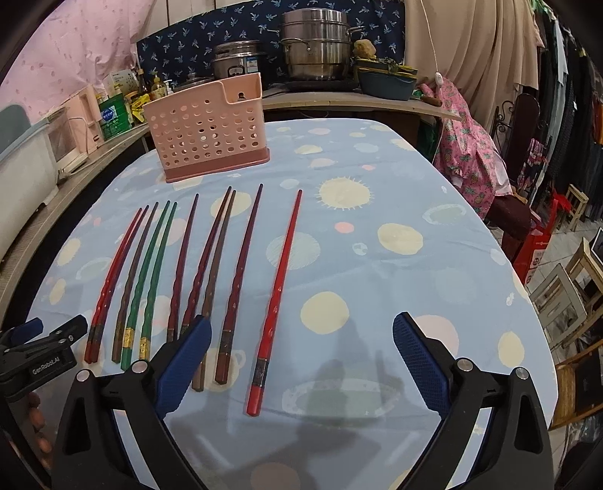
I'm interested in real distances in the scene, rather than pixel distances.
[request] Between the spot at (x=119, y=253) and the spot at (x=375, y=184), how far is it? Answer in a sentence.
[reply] The distance from the spot at (x=375, y=184) to the spot at (x=119, y=253) is 34.0 cm.
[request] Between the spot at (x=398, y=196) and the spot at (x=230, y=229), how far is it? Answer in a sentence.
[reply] The distance from the spot at (x=230, y=229) to the spot at (x=398, y=196) is 19.9 cm.
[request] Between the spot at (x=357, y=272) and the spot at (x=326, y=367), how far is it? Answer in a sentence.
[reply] The distance from the spot at (x=326, y=367) to the spot at (x=357, y=272) is 8.3 cm.
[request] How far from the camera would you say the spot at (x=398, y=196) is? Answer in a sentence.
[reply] The spot at (x=398, y=196) sits 26.2 cm from the camera.
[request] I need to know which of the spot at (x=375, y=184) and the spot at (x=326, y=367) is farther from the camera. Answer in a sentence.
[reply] Of the pair the spot at (x=375, y=184) and the spot at (x=326, y=367), the one farther out is the spot at (x=375, y=184).
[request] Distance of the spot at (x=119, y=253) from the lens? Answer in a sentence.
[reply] By my estimate, the spot at (x=119, y=253) is 22.7 cm from the camera.
